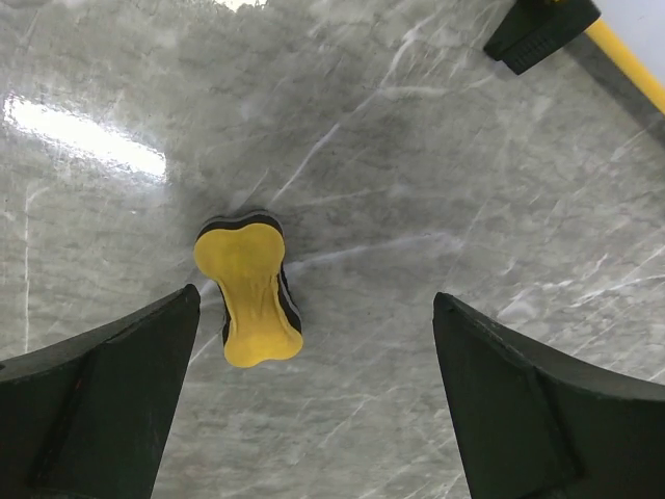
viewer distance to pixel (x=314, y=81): 0.163 m
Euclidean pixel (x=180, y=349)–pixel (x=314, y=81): 0.113 m
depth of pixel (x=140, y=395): 0.100 m
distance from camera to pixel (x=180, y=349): 0.129 m
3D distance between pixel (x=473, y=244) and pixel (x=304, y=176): 0.096 m
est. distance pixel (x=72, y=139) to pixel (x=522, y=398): 0.175 m
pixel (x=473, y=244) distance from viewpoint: 0.211 m
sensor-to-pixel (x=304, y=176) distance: 0.180 m
